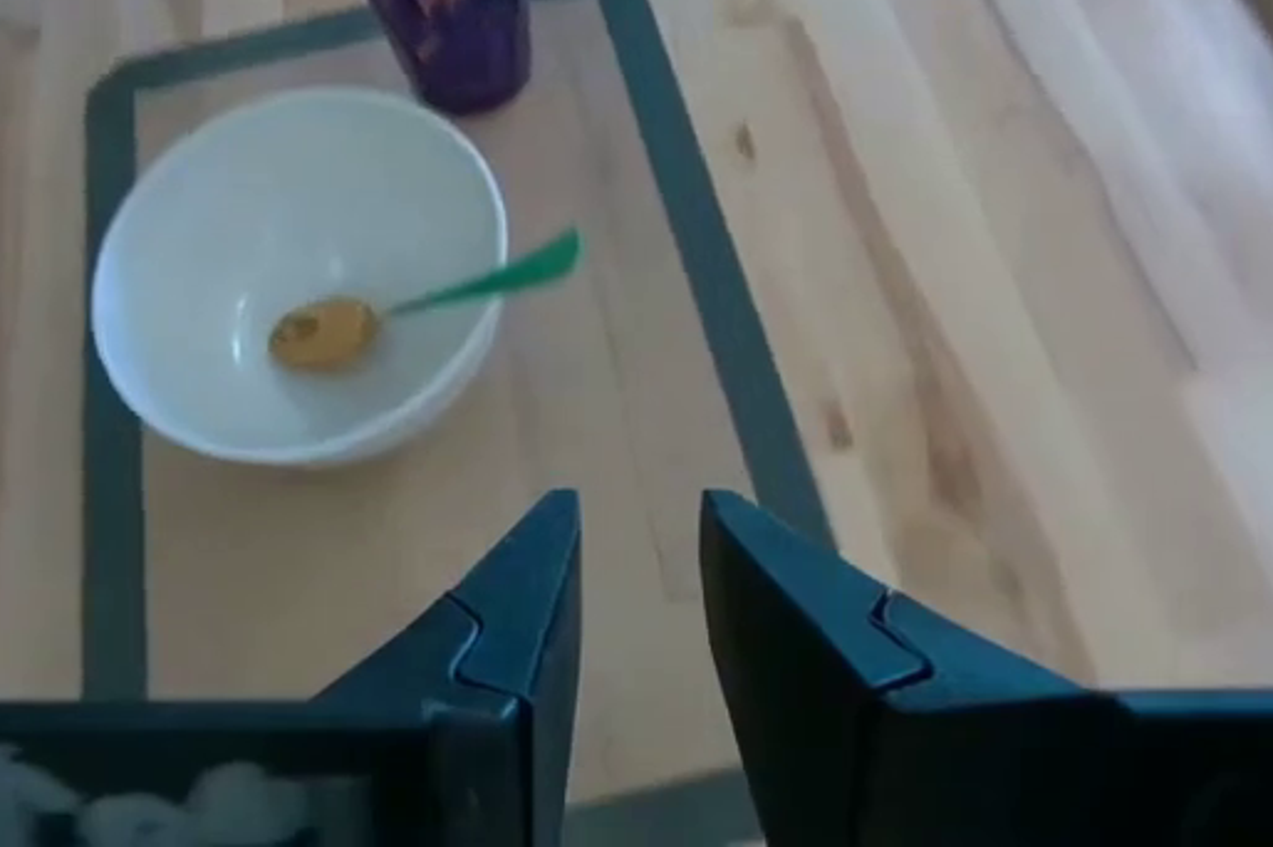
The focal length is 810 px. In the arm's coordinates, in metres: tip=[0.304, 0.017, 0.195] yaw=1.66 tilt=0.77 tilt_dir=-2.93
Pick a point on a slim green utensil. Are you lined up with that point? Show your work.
Slim green utensil: at (548, 263)
Where the gripper would land, going straight down: (677, 661)
Offset right in the picture ≈ -0.034 m
Offset up in the picture ≈ 0.113 m
Picture right, in the arm's axes = (cos(yaw), sin(yaw)) = (cos(1.66), sin(1.66)) = (-0.089, 0.996)
Picture up, in the arm's axes = (-sin(yaw), cos(yaw)) = (-0.996, -0.089)
Move = offset right · picture right + offset up · picture up = -0.034 · (-0.089, 0.996) + 0.113 · (-0.996, -0.089) = (-0.110, -0.044) m
Target = tip + move = (0.304, 0.017) + (-0.110, -0.044) = (0.194, -0.027) m
Length of the move = √((-0.110)² + (-0.044)²) = 0.118 m
Lined up (within 0.02 m)? 0.118 ≥ 0.02, so no
